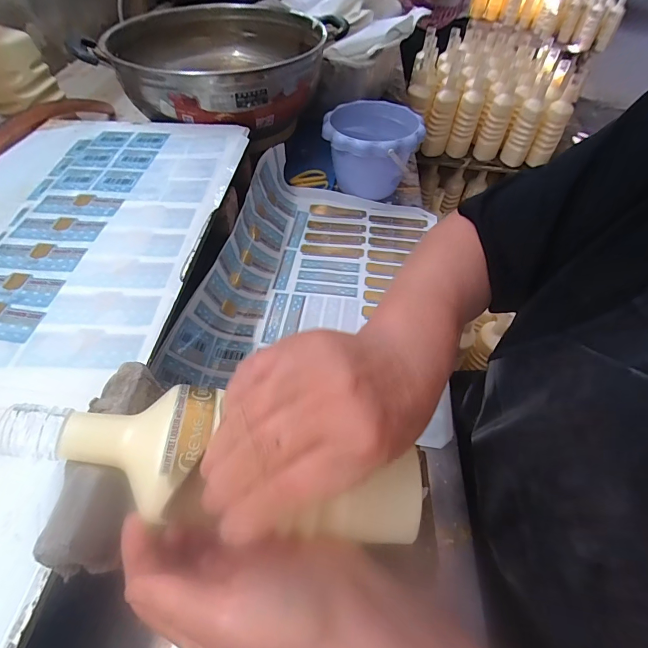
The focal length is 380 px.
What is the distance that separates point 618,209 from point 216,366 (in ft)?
1.25

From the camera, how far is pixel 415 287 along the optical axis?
26.6cm

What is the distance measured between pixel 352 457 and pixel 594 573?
173 mm

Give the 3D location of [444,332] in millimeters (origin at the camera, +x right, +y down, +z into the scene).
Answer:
(77, 5, 241)

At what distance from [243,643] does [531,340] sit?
0.830 feet

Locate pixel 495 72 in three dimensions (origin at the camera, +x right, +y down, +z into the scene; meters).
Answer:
(0.563, -0.826, 1.249)

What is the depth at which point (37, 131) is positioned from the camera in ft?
1.73

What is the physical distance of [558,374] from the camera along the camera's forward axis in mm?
250

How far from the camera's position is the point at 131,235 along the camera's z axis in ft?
1.27

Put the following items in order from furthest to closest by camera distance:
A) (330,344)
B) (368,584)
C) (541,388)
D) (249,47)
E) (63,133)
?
(249,47), (63,133), (541,388), (368,584), (330,344)

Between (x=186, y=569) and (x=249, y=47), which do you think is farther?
(x=249, y=47)

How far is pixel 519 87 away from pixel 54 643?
155.1 cm

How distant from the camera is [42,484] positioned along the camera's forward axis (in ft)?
0.81

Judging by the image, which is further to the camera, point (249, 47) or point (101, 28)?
point (101, 28)

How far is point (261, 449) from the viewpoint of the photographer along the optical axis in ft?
0.54

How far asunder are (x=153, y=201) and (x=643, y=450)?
0.47 m

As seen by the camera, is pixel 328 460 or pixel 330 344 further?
pixel 330 344

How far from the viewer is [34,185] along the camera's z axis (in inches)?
17.65

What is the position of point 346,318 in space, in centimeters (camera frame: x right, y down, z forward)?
(2.8, -0.7, 48.5)

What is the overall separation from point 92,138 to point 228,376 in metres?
0.38

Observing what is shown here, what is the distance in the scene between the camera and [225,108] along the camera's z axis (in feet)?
1.68

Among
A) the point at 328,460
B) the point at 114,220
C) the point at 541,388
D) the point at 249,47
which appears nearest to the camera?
the point at 328,460

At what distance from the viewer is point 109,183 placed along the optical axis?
0.44m
